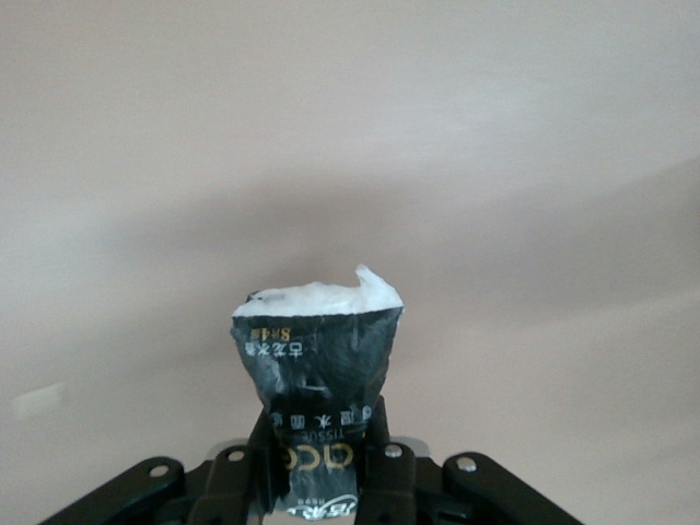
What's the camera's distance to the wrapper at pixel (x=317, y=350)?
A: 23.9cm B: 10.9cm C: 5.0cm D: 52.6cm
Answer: B
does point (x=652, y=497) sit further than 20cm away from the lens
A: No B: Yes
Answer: B
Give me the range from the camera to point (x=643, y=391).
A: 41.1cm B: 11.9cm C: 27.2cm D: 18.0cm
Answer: C
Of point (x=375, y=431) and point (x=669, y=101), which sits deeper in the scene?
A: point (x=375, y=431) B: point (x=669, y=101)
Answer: B
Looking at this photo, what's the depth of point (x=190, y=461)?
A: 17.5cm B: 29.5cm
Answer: B
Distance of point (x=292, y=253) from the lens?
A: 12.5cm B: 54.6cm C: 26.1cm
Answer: C
